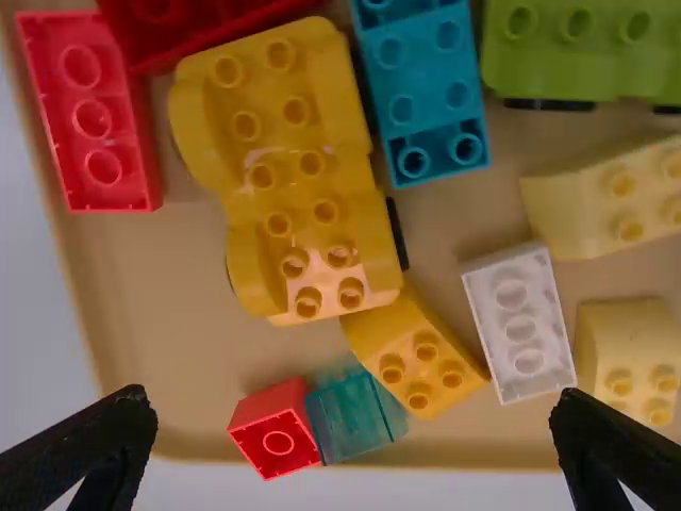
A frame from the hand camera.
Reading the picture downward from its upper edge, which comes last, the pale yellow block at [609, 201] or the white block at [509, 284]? The white block.
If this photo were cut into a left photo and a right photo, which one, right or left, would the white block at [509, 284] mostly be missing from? Left.
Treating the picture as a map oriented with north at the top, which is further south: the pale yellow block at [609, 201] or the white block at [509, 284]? The white block.
